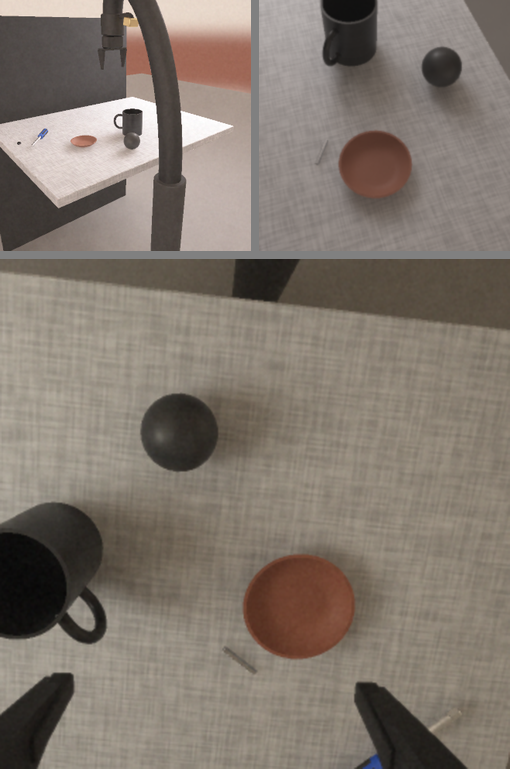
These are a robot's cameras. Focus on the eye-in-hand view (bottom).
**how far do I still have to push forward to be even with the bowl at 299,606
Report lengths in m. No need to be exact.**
That'd be 0.28 m.

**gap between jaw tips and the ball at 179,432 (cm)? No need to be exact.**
23 cm.

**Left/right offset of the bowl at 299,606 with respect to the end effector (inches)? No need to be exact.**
Approximately 3 in right.

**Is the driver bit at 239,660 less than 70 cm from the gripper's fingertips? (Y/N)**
Y

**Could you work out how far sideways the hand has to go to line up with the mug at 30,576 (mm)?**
Maybe 168 mm left.

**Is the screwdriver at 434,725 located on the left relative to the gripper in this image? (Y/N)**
N

